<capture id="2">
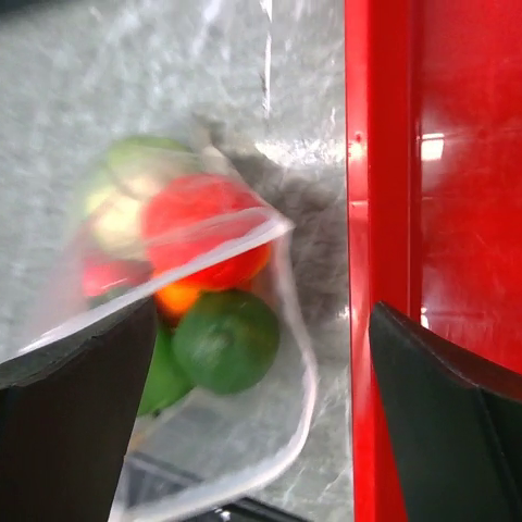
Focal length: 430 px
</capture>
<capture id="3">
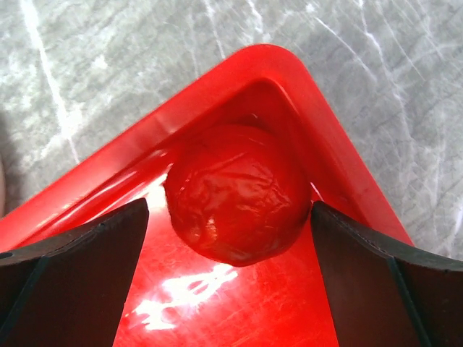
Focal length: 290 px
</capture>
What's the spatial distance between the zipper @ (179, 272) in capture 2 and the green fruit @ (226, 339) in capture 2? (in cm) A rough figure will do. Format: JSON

{"value_cm": 5}

